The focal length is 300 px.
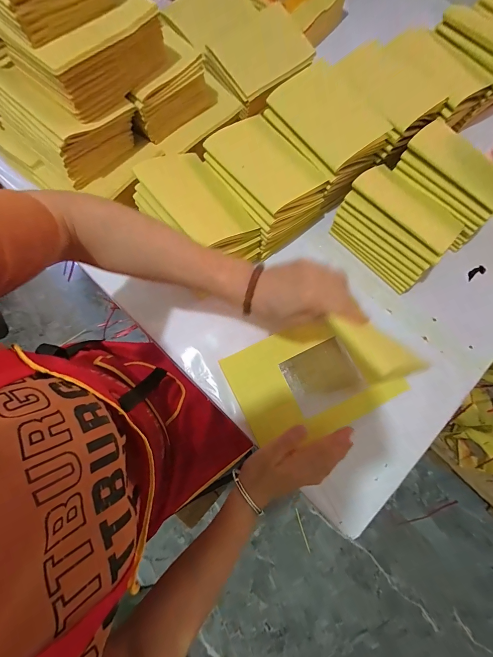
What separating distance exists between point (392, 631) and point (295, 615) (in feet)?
1.202

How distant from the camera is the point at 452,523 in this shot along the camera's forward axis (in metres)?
1.242

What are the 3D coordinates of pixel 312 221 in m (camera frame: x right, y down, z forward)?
(0.116, -0.185, 0.530)

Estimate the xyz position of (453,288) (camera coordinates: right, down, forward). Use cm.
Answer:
(35.3, -6.7, 51.0)

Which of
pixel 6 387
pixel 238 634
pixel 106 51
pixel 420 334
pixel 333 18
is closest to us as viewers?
pixel 6 387

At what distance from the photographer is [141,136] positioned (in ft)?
1.602

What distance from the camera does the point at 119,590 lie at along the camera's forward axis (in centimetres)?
20.9

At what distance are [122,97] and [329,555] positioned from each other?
1.503m

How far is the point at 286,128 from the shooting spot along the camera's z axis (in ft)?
1.558

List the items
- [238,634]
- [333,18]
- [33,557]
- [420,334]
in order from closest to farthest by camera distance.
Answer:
[33,557]
[420,334]
[333,18]
[238,634]

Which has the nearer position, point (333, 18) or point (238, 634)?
point (333, 18)

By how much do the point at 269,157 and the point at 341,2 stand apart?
0.493 meters

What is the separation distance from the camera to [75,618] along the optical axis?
173 mm

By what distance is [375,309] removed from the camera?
1.608 feet

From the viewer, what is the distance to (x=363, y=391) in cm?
42.1

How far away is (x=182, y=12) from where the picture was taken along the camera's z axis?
576mm

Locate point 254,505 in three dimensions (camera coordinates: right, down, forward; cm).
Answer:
(0.9, 20.2, 33.6)

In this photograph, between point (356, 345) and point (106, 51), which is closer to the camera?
point (356, 345)

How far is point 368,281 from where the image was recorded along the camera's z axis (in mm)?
511

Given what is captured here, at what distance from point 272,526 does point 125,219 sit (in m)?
1.269

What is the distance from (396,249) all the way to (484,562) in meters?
1.433

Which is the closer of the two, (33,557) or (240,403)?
(33,557)

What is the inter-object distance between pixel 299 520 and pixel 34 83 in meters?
1.404
